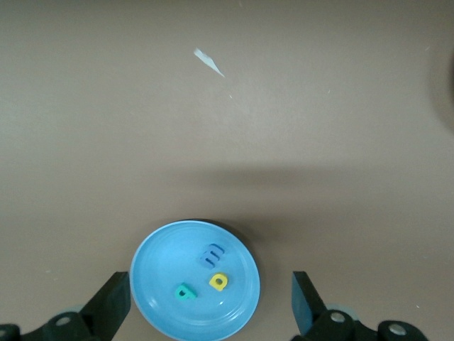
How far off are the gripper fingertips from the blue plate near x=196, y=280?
approx. 11.5 inches

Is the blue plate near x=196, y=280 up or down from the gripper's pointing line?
down

